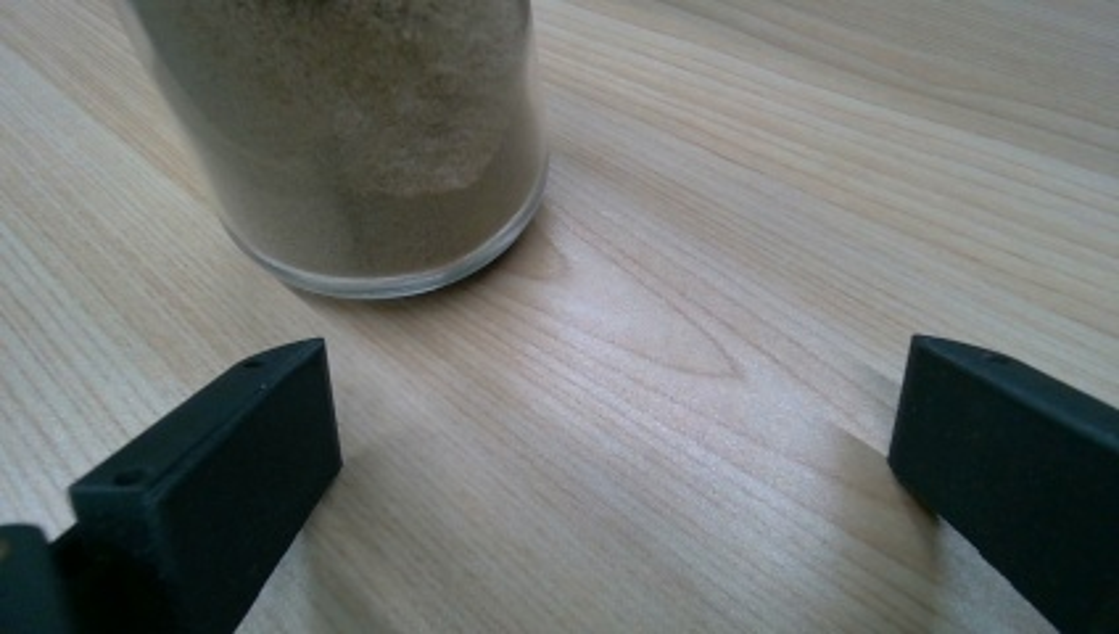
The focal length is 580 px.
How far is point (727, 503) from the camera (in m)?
0.122
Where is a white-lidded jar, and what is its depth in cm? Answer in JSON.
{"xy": [368, 130], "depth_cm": 11.3}
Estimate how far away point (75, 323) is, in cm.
15.0
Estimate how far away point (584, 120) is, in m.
0.202
